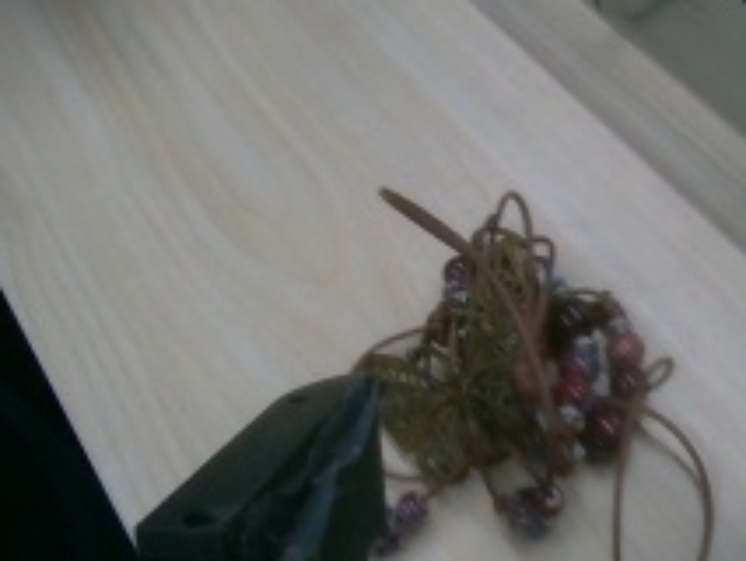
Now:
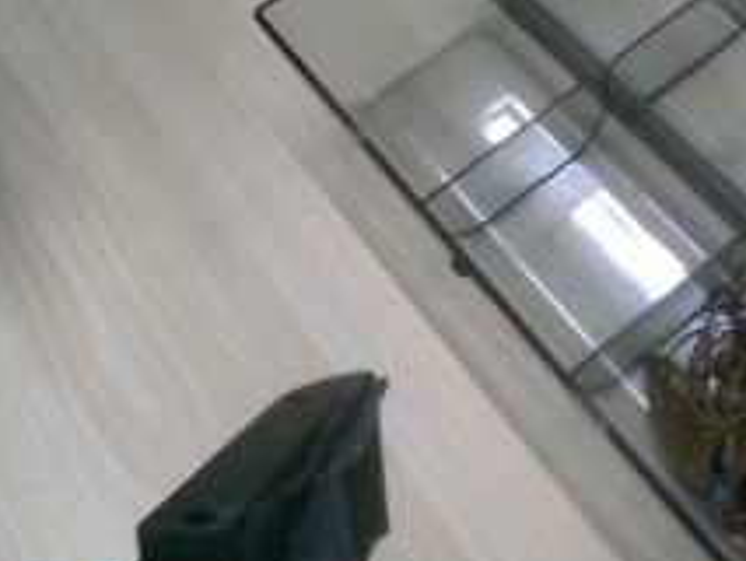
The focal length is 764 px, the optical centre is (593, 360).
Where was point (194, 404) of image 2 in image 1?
[319, 186]
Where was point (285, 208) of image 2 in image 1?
[417, 5]
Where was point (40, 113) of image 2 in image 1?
out of view
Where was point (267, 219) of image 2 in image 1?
[398, 14]
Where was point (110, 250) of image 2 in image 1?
[219, 45]
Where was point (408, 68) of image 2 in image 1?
out of view
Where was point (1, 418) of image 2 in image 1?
[93, 204]
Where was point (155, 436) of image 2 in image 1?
[275, 218]
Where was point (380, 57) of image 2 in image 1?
out of view
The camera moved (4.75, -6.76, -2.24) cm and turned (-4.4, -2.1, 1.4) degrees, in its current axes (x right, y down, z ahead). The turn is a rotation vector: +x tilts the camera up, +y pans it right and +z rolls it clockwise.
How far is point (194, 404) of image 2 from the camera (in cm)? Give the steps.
Same point in image 1: (319, 186)
Lens distortion: small
Without the rotation = (319, 186) rotated by (4.4, 2.1, -1.4) degrees = (340, 132)
Parallax in y = 132 − 404 = -272 px
Pixels from centre = 132 − 360 = -228 px
Depth = (focal length × move down − pixels from centre × move ahead) / parallax = (764 × (-6.76) − (-228) × (-2.24)) / (-272) = (-5164.64 − 510.72) / (-272) = -5675.36 / (-272) = 20.9 cm
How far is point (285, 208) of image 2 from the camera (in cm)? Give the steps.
Same point in image 1: (417, 5)
Lens distortion: small
Without the rotation = (417, 5) rotated by (4.4, 2.1, -1.4) degrees = (430, -62)
Parallax in y = -62 − 208 = -270 px
Pixels from centre = -62 − 360 = -422 px
Depth = (focal length × move down − pixels from centre × move ahead) / parallax = (764 × (-6.76) − (-422) × (-2.24)) / (-270) = (-5164.64 − 945.28) / (-270) = -6109.92 / (-270) = 22.6 cm
